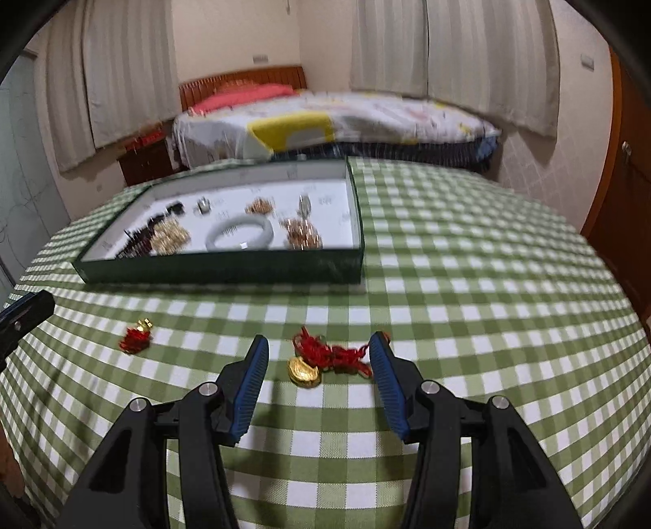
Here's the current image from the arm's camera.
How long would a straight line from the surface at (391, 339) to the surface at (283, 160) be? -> Around 28.4cm
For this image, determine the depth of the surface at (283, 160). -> Around 32.4cm
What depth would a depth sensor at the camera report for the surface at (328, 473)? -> Around 9.7cm
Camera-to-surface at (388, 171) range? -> Around 35.6cm
